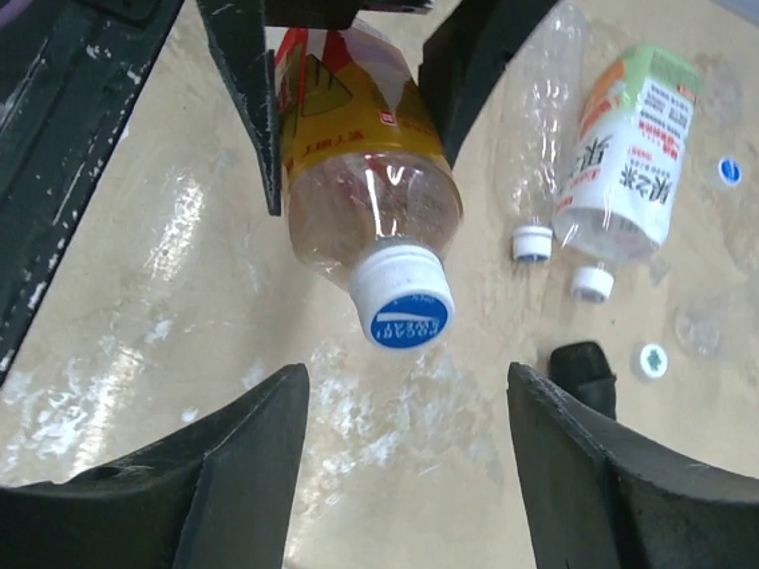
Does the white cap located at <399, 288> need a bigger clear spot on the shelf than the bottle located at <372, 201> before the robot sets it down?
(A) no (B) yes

(A)

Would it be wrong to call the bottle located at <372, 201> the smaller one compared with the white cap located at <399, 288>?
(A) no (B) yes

(B)

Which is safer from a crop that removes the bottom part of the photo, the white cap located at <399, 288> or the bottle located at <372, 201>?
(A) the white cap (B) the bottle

(B)

